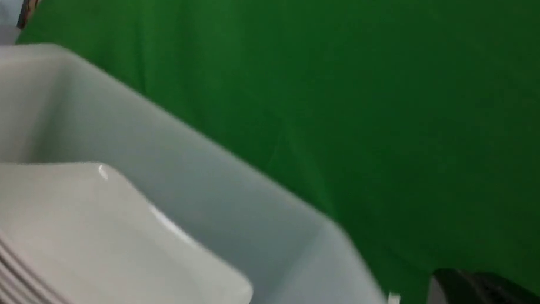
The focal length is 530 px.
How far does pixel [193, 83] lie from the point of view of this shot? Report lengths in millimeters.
Approximately 637 mm.

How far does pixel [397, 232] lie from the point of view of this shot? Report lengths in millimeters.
Approximately 699 mm.

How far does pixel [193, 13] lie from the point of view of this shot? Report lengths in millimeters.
Approximately 621 mm.

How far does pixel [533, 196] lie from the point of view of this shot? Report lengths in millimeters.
Approximately 698 mm.

